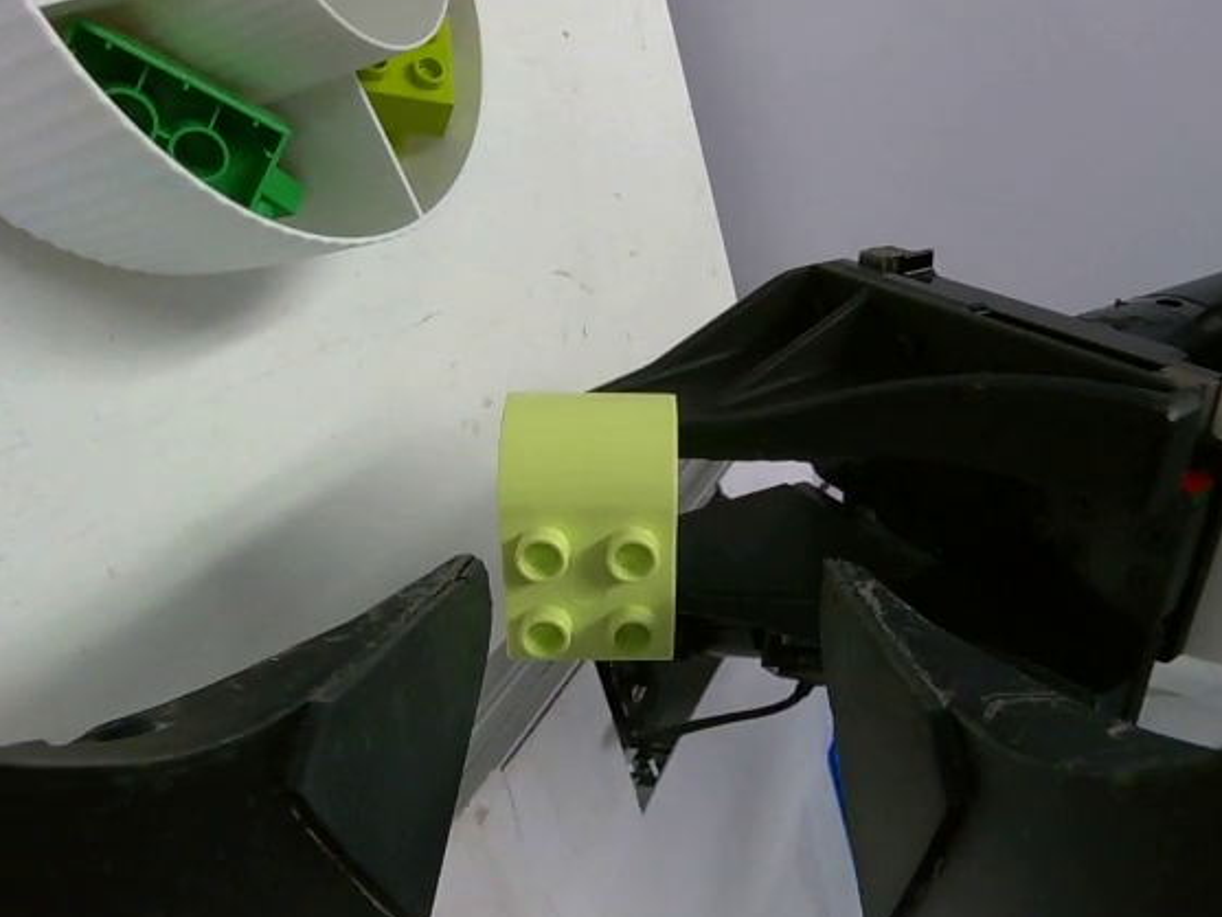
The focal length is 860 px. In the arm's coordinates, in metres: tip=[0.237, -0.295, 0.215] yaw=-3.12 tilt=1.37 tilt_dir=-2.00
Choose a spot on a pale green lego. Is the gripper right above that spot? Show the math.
Pale green lego: at (586, 525)
Going straight down, the gripper lands at: (616, 580)
Offset right in the image ≈ -0.004 m
Offset up in the image ≈ 0.009 m
Image right, in the arm's axes = (cos(yaw), sin(yaw)) = (cos(-3.12), sin(-3.12)) = (-1.000, -0.022)
Image up, in the arm's axes = (-sin(yaw), cos(yaw)) = (0.022, -1.000)
Move = offset right · image right + offset up · image up = -0.004 · (-1.000, -0.022) + 0.009 · (0.022, -1.000) = (0.004, -0.009) m
Goal = tip + move = (0.237, -0.295) + (0.004, -0.009) = (0.241, -0.304) m
Length of the move = √(0.004² + (-0.009)²) = 0.010 m
Lined up (within 0.02 m)? 0.010 < 0.02, so yes
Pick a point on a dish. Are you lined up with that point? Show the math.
Dish: at (262, 222)
Going straight down, the gripper lands at: (616, 580)
Offset right in the image ≈ -0.008 m
Offset up in the image ≈ 0.086 m
Image right, in the arm's axes = (cos(yaw), sin(yaw)) = (cos(-3.12), sin(-3.12)) = (-1.000, -0.022)
Image up, in the arm's axes = (-sin(yaw), cos(yaw)) = (0.022, -1.000)
Move = offset right · image right + offset up · image up = -0.008 · (-1.000, -0.022) + 0.086 · (0.022, -1.000) = (0.010, -0.086) m
Goal = tip + move = (0.237, -0.295) + (0.010, -0.086) = (0.247, -0.381) m
Length of the move = √(0.010² + (-0.086)²) = 0.087 m
Lined up (within 0.02 m)? 0.087 ≥ 0.02, so no
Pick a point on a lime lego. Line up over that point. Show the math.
Lime lego: at (415, 80)
Going straight down, the gripper lands at: (616, 580)
Offset right in the image ≈ 0.037 m, after correcting for the viewing angle (in raw pixels, the point is left of the landing spot)
Offset up in the image ≈ 0.154 m
Image right, in the arm's axes = (cos(yaw), sin(yaw)) = (cos(-3.12), sin(-3.12)) = (-1.000, -0.022)
Image up, in the arm's axes = (-sin(yaw), cos(yaw)) = (0.022, -1.000)
Move = offset right · image right + offset up · image up = 0.037 · (-1.000, -0.022) + 0.154 · (0.022, -1.000) = (-0.034, -0.155) m
Goal = tip + move = (0.237, -0.295) + (-0.034, -0.155) = (0.203, -0.450) m
Length of the move = √((-0.034)² + (-0.155)²) = 0.159 m
Lined up already (within 0.02 m)? 0.159 ≥ 0.02, so no
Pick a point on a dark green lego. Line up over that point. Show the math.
Dark green lego: at (185, 112)
Going straight down, the gripper lands at: (616, 580)
Offset right in the image ≈ -0.019 m
Offset up in the image ≈ 0.114 m
Image right, in the arm's axes = (cos(yaw), sin(yaw)) = (cos(-3.12), sin(-3.12)) = (-1.000, -0.022)
Image up, in the arm's axes = (-sin(yaw), cos(yaw)) = (0.022, -1.000)
Move = offset right · image right + offset up · image up = -0.019 · (-1.000, -0.022) + 0.114 · (0.022, -1.000) = (0.022, -0.114) m
Goal = tip + move = (0.237, -0.295) + (0.022, -0.114) = (0.259, -0.409) m
Length of the move = √(0.022² + (-0.114)²) = 0.116 m
Lined up already (within 0.02 m)? 0.116 ≥ 0.02, so no
